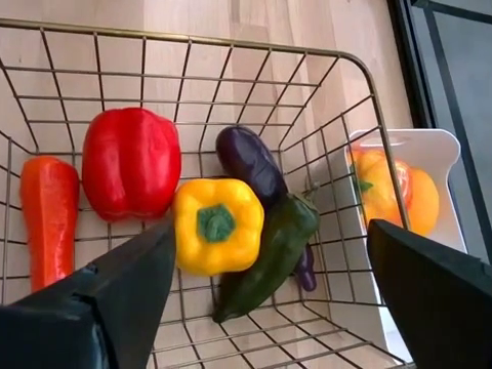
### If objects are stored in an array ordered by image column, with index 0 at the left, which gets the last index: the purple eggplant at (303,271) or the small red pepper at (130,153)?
the purple eggplant

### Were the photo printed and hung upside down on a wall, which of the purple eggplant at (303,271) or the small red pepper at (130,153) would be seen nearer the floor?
the small red pepper

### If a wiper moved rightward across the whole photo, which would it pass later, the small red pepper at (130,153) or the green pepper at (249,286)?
the green pepper

